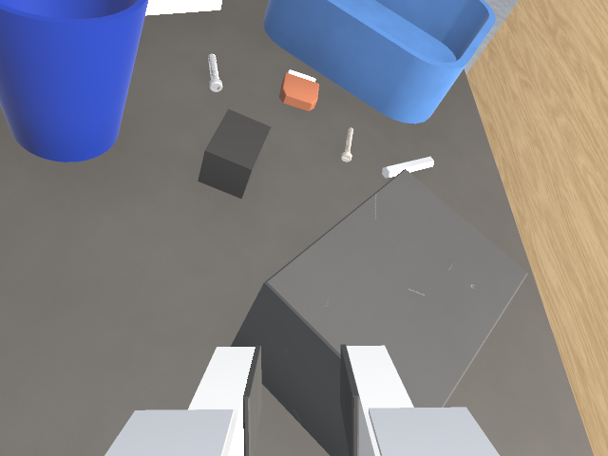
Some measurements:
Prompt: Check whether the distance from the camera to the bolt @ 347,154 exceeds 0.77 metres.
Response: No.

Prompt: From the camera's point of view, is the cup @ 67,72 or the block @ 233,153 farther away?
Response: block

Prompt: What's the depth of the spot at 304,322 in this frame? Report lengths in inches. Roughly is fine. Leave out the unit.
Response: 7

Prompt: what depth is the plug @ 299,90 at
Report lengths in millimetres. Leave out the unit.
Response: 365

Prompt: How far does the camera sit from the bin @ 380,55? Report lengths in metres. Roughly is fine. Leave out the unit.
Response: 0.37

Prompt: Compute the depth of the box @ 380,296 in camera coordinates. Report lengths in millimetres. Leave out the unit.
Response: 201

